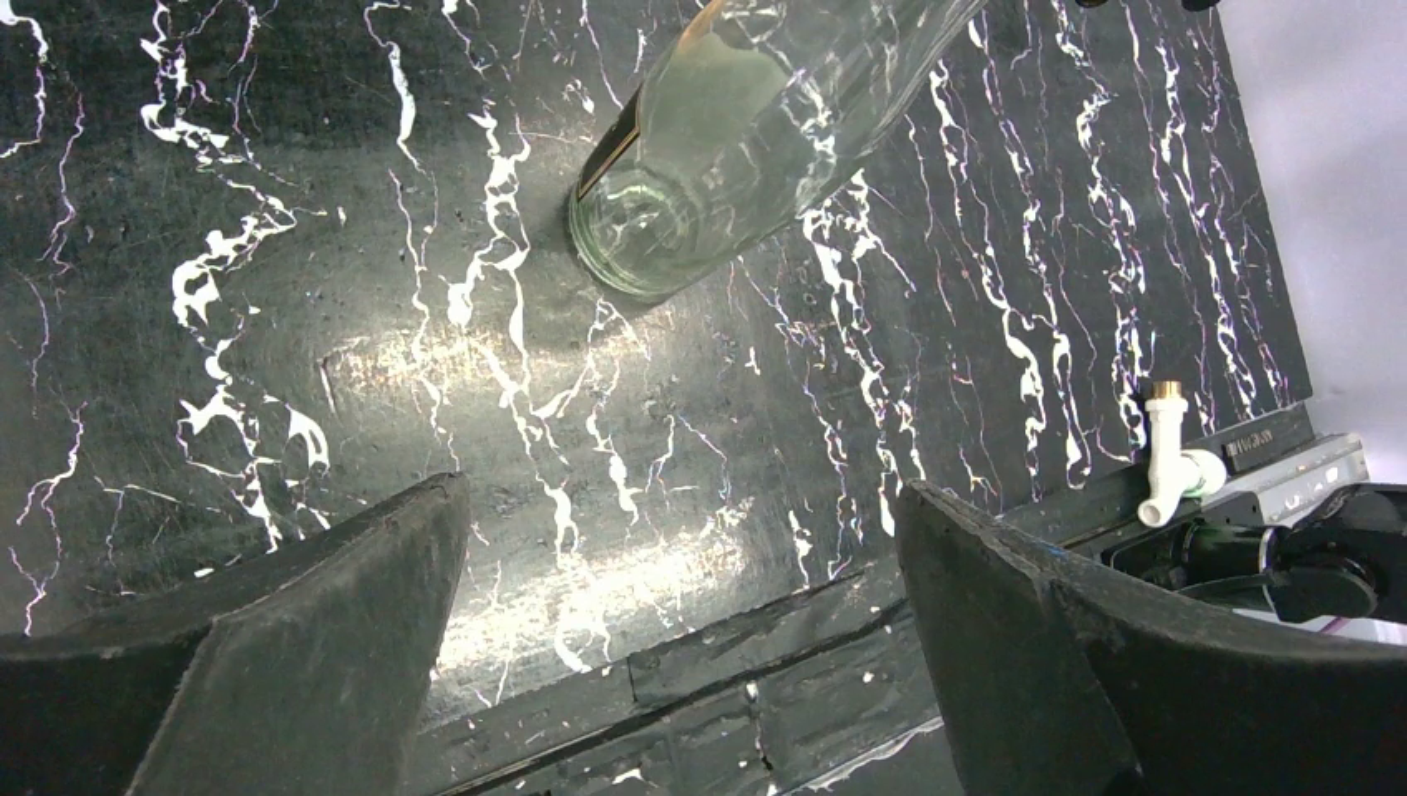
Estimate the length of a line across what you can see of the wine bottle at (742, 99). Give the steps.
Actual size ≈ 7.5 cm
Edges: (674, 44), (843, 181)
Size in pixels = √((843 - 674)² + (181 - 44)²) = 218 px
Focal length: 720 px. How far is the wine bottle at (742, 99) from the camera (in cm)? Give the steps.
Depth = focal length · actual size / size in pixels = 720 · 7.5 / 218 = 24.8 cm
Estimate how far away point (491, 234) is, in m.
0.35
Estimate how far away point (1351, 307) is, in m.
0.66
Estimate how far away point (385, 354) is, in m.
0.32
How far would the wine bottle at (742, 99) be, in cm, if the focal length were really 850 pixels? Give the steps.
Depth = focal length · actual size / size in pixels = 850 · 7.5 / 218 = 29.2 cm
